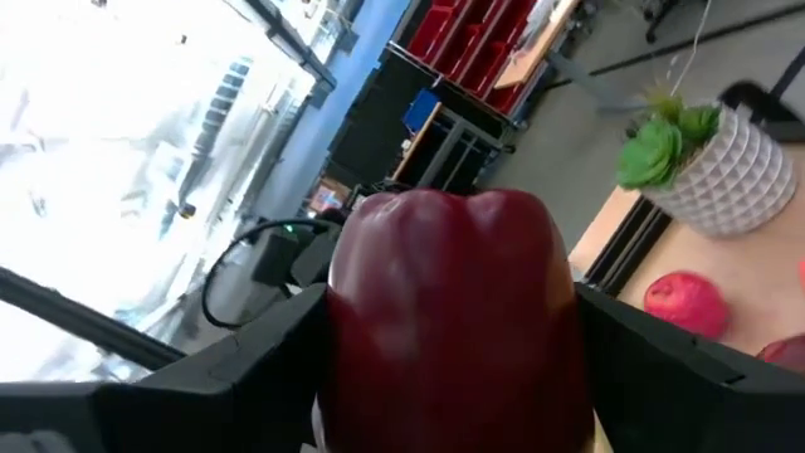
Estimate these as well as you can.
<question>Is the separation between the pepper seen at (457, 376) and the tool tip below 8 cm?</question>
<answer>Yes.</answer>
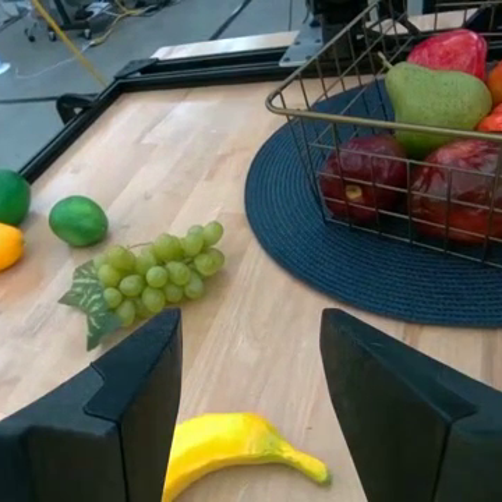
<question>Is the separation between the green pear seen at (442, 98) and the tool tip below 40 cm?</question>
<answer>Yes.</answer>
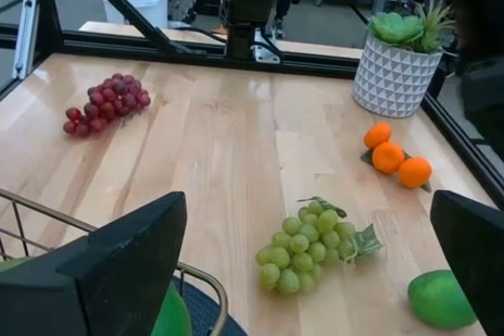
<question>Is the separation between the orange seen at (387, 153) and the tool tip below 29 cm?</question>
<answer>No.</answer>
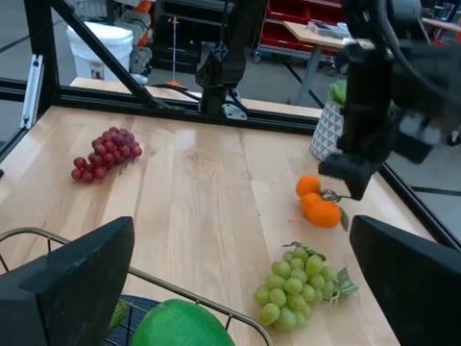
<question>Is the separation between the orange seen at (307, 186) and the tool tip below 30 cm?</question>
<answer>No.</answer>
